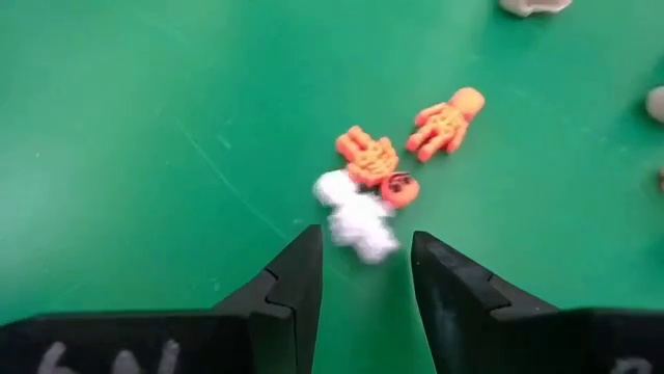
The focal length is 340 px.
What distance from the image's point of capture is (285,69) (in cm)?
15.1

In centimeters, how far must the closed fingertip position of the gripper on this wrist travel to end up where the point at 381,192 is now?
2.3

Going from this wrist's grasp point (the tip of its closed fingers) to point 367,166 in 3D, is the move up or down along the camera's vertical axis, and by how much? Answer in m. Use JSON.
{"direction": "up", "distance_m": 0.026}

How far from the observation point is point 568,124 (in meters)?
0.14

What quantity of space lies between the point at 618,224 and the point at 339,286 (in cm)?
10.9

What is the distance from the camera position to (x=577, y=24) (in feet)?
0.54

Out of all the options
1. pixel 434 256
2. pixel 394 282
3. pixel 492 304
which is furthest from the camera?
pixel 394 282

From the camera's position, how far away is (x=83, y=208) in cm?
12.6

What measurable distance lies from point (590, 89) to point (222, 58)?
16.7 cm

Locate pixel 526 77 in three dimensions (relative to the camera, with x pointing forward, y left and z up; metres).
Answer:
(0.152, -0.087, 0.050)

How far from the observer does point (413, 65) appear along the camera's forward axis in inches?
6.01

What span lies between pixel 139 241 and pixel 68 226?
2.8 cm

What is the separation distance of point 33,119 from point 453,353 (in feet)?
0.58

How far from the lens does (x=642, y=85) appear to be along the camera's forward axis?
151 mm

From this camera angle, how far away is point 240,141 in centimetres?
13.7

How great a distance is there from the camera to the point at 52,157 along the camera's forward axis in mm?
134

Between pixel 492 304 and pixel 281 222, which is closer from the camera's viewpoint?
pixel 492 304

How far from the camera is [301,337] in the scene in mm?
73

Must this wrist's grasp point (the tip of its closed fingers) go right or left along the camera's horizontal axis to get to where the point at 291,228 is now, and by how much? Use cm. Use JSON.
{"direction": "left", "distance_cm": 2.6}

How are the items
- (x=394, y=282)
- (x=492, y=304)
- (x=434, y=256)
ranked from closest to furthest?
(x=492, y=304)
(x=434, y=256)
(x=394, y=282)

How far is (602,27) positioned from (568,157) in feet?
0.26

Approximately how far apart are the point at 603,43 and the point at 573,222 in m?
0.10

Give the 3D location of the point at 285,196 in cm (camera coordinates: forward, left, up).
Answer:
(12.9, 1.8, -0.3)

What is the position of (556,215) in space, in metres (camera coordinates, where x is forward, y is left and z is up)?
(0.128, -0.085, -0.011)

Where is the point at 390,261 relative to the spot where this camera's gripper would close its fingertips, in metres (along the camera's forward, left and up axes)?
(0.012, -0.010, -0.008)

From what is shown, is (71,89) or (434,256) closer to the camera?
(434,256)
